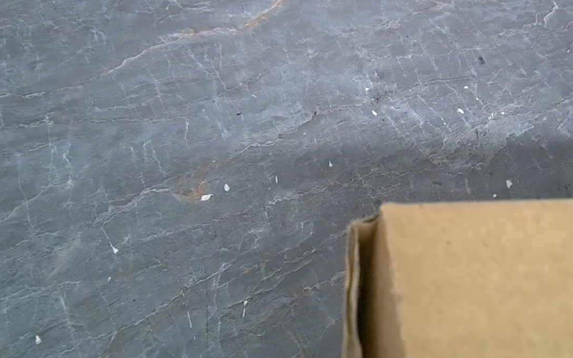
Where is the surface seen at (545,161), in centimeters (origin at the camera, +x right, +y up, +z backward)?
(20.0, 1.3, -24.0)

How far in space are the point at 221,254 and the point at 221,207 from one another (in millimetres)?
31

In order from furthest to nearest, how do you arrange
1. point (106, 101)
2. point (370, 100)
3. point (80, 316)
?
point (106, 101) → point (370, 100) → point (80, 316)

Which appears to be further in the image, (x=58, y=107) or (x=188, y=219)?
(x=58, y=107)

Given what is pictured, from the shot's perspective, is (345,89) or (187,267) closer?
(187,267)

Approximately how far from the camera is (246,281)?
0.737ft

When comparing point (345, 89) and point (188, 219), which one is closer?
point (188, 219)

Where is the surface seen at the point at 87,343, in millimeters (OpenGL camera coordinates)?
(-103, -83, -219)

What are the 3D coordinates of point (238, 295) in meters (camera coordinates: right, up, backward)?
(-0.025, -0.064, -0.221)

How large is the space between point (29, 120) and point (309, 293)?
0.234 metres

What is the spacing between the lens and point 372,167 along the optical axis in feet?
0.831

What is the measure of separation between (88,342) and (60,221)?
0.077 metres

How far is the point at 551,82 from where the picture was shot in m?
0.276

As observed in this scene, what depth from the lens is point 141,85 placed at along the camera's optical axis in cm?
30.9

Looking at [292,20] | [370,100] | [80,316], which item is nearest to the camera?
[80,316]

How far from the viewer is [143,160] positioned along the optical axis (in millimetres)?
275

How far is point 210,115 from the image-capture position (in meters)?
0.289

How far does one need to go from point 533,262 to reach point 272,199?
19.8 centimetres

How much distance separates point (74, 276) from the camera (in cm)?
23.9

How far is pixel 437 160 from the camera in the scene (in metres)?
0.250

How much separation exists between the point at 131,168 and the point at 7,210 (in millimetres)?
73

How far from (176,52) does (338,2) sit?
154 mm

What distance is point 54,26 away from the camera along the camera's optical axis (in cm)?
35.0
